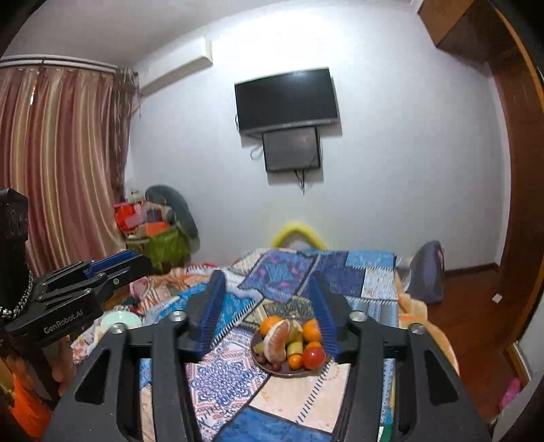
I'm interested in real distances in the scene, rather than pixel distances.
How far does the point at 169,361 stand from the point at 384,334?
0.079m

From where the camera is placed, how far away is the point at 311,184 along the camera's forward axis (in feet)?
4.830

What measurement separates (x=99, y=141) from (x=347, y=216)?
2.267m

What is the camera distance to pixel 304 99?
1251mm

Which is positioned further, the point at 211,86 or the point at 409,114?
the point at 211,86

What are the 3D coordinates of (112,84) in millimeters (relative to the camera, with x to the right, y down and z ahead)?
(-1590, -1460, 1352)

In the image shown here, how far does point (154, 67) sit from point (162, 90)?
27.2 centimetres

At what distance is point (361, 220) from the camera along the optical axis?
143.3 centimetres

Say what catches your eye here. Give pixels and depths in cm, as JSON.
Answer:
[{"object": "pomelo wedge", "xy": [276, 340], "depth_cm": 38.6}]

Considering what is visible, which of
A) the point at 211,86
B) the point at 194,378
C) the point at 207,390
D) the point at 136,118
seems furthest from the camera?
the point at 136,118

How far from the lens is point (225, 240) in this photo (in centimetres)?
179.9

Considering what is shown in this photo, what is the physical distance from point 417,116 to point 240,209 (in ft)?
5.219

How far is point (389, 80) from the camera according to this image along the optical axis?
3.520 ft

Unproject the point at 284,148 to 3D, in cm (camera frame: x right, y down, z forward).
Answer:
(12.5, -52.9, 138.0)

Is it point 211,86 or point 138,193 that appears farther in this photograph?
point 138,193

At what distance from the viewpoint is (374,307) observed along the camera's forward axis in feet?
1.713

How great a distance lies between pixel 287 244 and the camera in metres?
1.627

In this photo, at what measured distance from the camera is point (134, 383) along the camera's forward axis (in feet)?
0.154
